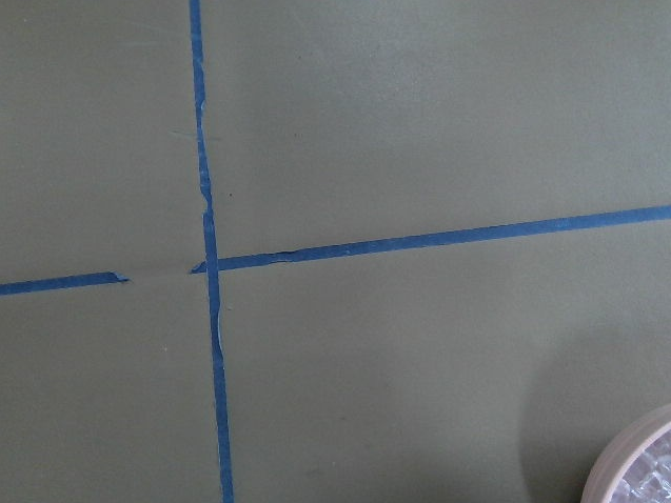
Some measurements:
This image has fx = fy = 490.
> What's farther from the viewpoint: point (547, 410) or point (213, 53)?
point (213, 53)
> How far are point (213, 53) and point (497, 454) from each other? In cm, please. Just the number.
40.3
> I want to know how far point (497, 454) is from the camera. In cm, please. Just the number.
36.9
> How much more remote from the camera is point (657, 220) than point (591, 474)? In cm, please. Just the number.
5.9
